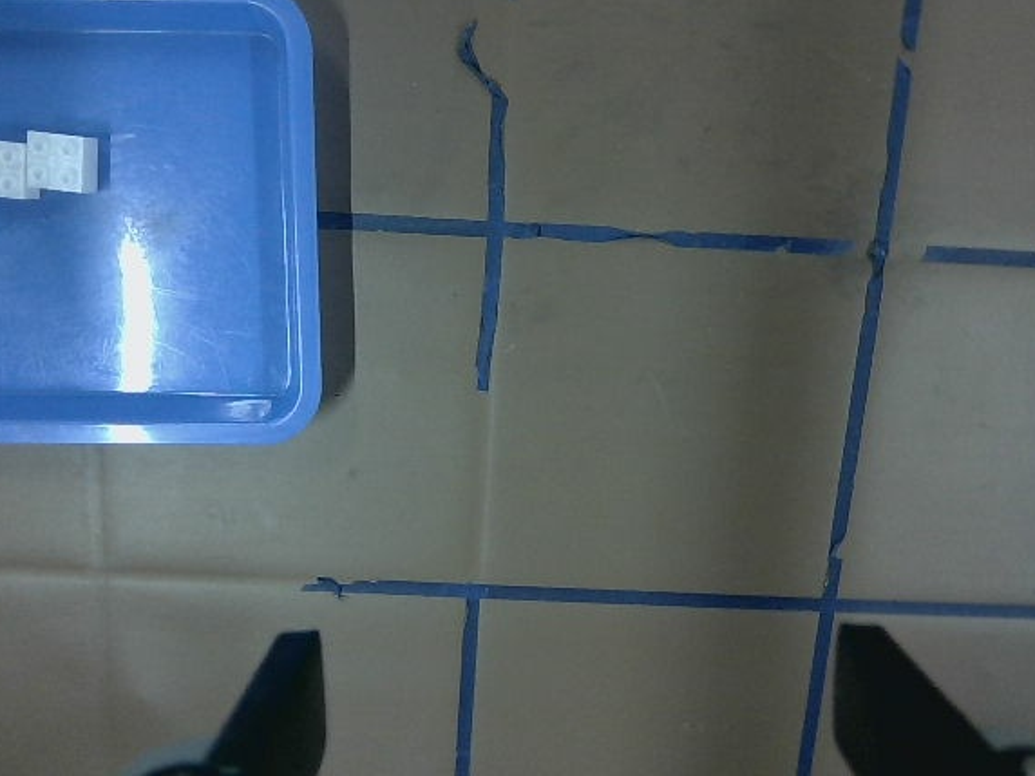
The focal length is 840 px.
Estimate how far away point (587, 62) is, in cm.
49.2
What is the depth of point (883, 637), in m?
0.14
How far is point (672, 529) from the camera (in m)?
0.55
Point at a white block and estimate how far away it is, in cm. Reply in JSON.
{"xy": [60, 160], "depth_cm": 47.6}
